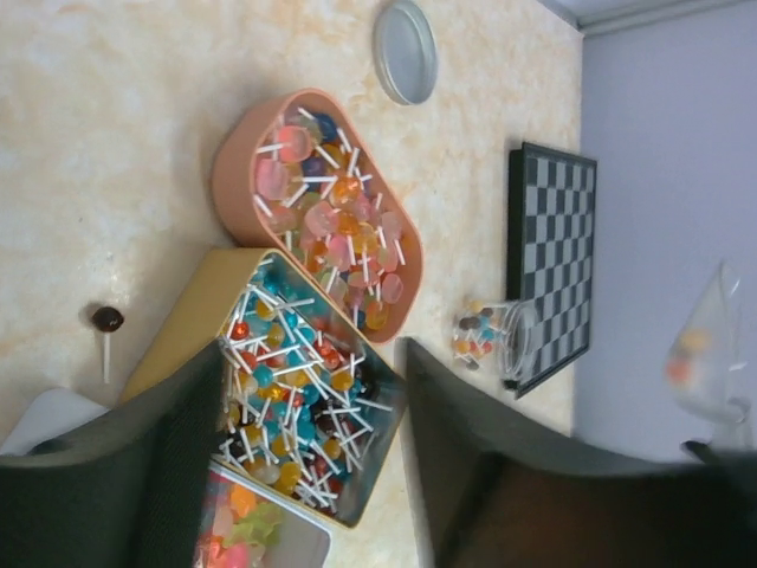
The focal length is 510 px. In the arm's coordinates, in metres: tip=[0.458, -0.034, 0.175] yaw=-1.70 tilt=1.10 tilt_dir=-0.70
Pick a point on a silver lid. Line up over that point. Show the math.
Silver lid: at (405, 50)
Where the gripper would land: (85, 316)
Offset right in the picture ≈ 0.271 m
Offset up in the picture ≈ 0.219 m
Picture right, in the arm's axes = (cos(yaw), sin(yaw)) = (cos(-1.70), sin(-1.70)) = (-0.129, -0.992)
Picture up, in the arm's axes = (-sin(yaw), cos(yaw)) = (0.992, -0.129)
Move = offset right * picture right + offset up * picture up = 0.271 * (-0.129, -0.992) + 0.219 * (0.992, -0.129) = (0.182, -0.297) m
New position = tip + move = (0.458, -0.034) + (0.182, -0.297) = (0.640, -0.331) m
Length of the move = sqrt(0.182^2 + (-0.297)^2) = 0.348 m
Lined up to begin with (within 0.02 m)? 0.348 >= 0.02, so no
